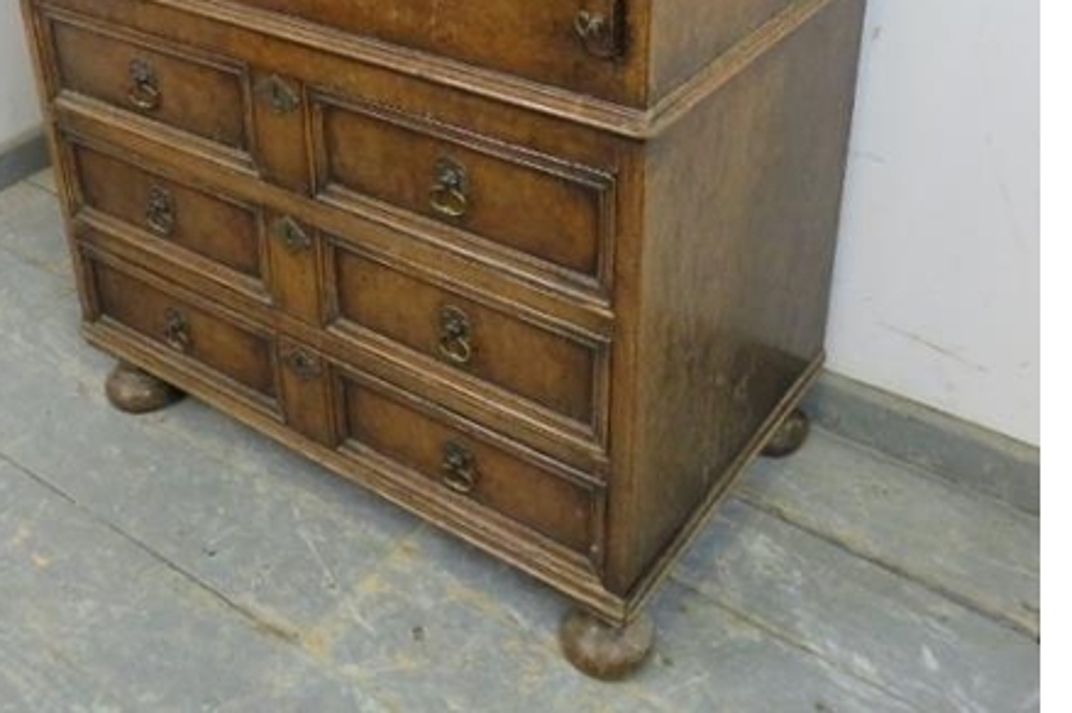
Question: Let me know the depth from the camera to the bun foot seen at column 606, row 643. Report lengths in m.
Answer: Roughly 1.95 m.

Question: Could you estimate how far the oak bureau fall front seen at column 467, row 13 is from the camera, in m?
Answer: 1.73 m from the camera.

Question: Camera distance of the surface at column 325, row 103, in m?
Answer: Close to 1.89 m.

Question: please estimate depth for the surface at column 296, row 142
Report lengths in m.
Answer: That's 1.94 m.

